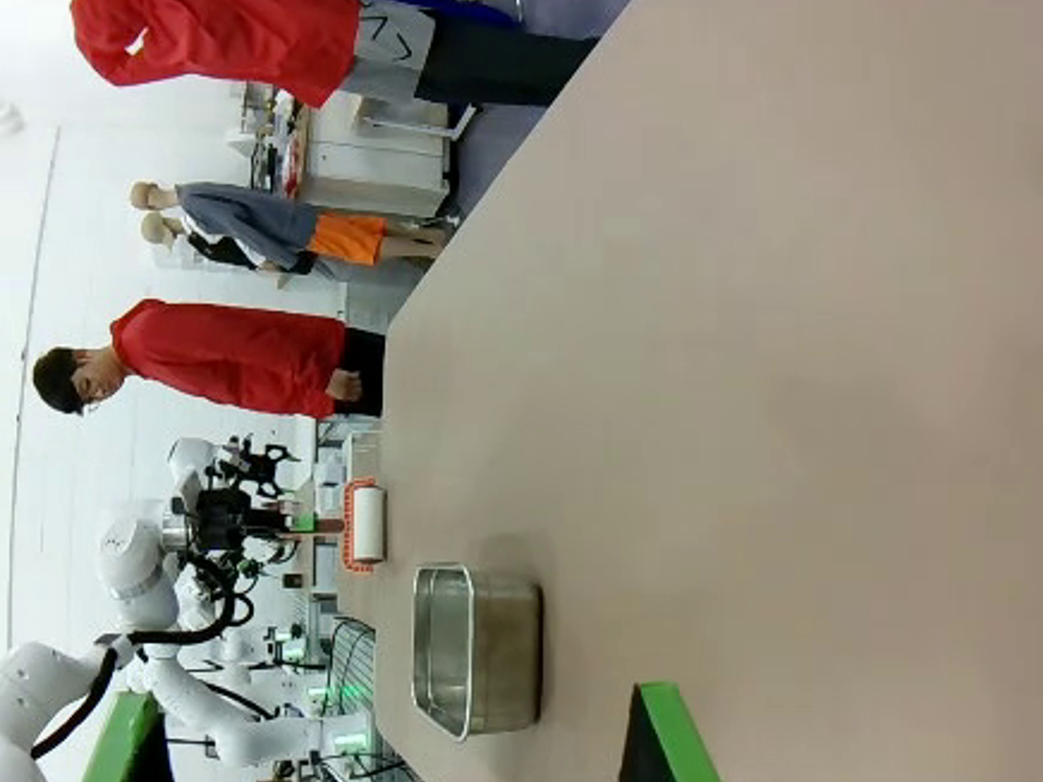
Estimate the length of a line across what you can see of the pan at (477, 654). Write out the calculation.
Real size: about 11.4 cm
Opposite edges: (477, 570), (477, 735)
Apparent size = 735 - 570 = 165 px
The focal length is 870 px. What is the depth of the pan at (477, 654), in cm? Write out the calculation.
Depth = focal length * real size / apparent size = 870 * 11.4 / 165 = 60.1 cm
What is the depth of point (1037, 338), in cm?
21.1
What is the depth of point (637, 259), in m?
0.486
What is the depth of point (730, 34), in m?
0.379
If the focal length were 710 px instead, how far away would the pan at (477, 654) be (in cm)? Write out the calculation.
Depth = focal length * real size / apparent size = 710 * 11.4 / 165 = 49.1 cm
